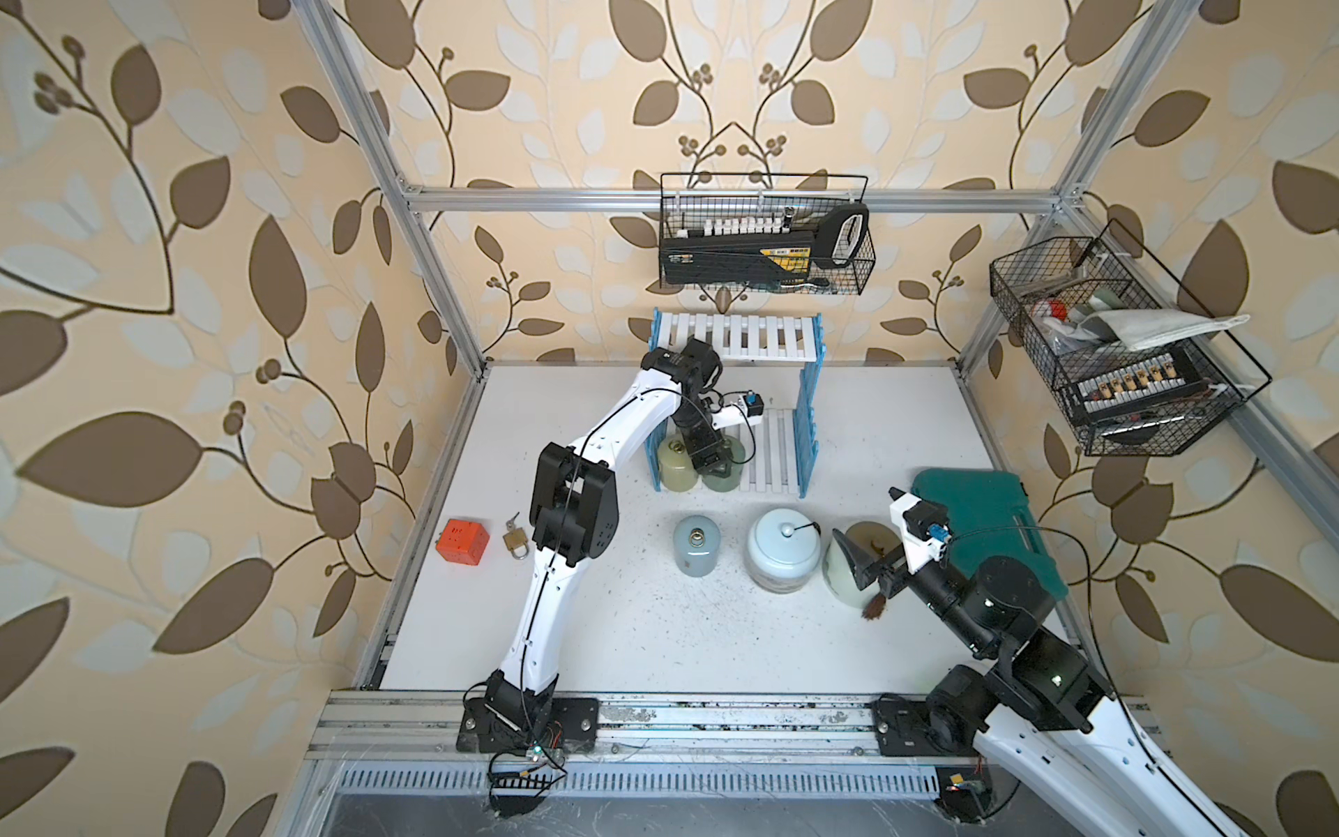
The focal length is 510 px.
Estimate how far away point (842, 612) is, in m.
0.866
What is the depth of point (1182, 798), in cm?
46.1
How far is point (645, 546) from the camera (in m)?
0.944
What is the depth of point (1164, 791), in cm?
46.4
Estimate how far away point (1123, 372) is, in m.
0.705
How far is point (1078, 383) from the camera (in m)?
0.740
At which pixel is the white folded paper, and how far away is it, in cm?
(1141, 329), 64.7 cm
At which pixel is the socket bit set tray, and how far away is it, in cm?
(1160, 378), 66.7 cm
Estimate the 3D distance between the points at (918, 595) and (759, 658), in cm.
32.1
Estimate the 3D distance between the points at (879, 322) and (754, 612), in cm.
70.6
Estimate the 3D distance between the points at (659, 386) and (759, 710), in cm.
51.3
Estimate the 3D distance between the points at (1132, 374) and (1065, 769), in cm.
50.0
